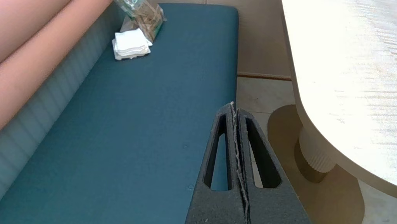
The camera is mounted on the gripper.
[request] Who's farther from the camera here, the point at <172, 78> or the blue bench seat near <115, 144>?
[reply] The point at <172, 78>
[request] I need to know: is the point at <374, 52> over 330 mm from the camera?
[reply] Yep
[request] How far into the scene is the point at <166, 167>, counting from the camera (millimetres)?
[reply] 569 mm
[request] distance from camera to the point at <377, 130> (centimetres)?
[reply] 31.1 cm
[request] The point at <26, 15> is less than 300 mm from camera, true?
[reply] Nope
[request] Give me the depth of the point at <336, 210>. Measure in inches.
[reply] 34.8 in
